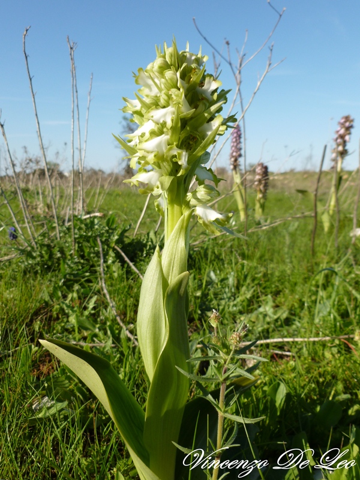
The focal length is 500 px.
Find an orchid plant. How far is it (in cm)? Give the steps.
Position in the image: (237, 170)
Opposite edges: (234, 127), (242, 221)
Size in the image = √((242 − 234)² + (221 − 127)²) = 94 px
Real size ≈ 35.7 cm
Depth = focal length × real size ÷ size in the image = 500 × 35.7 ÷ 94 = 189.9 cm
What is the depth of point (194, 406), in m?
0.620
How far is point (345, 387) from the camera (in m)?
0.755
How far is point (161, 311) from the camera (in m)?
0.561
